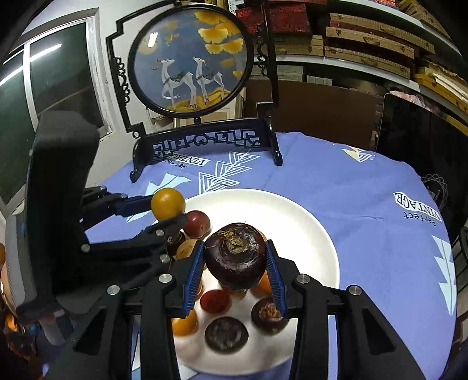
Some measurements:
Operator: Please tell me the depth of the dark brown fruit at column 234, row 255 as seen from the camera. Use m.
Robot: around 0.104 meters
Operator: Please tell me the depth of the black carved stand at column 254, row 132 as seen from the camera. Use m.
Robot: around 0.437 meters
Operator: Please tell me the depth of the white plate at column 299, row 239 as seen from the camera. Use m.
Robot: around 0.230 meters
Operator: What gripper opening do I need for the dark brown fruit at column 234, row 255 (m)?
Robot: around 0.038 meters
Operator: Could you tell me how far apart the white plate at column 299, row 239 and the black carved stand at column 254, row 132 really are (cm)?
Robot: around 30.8 centimeters
